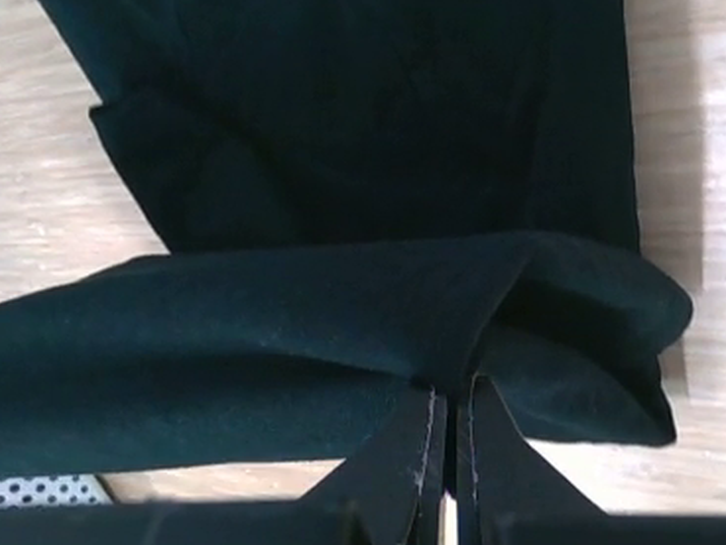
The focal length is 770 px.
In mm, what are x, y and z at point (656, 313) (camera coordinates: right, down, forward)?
(94, 13, 238)

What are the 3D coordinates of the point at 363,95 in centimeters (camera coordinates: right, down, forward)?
(0.1, -6.6, 29.2)

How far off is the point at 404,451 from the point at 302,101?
231mm

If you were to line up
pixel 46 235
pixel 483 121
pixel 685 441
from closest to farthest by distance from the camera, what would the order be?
pixel 483 121 < pixel 685 441 < pixel 46 235

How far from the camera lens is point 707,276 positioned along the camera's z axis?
259 millimetres

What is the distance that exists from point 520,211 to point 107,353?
0.477 feet

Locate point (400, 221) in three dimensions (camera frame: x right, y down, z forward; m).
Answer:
(0.015, -0.020, 0.307)

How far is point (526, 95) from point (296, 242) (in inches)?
4.86

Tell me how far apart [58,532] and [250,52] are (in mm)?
292

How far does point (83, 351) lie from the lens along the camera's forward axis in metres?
0.219

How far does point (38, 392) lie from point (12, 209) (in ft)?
0.904

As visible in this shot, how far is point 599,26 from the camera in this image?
0.749 ft

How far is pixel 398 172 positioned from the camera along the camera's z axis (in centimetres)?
30.1

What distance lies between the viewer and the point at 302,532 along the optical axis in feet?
0.115

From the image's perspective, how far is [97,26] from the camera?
1.120 feet

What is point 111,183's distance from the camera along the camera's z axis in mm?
418

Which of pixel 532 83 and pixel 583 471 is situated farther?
pixel 583 471

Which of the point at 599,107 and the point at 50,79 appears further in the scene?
the point at 50,79

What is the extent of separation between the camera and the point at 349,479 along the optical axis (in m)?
0.089

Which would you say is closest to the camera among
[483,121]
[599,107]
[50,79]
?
[599,107]

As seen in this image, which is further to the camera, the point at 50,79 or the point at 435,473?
the point at 50,79

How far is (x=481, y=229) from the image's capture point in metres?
0.288

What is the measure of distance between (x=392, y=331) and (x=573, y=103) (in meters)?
0.134
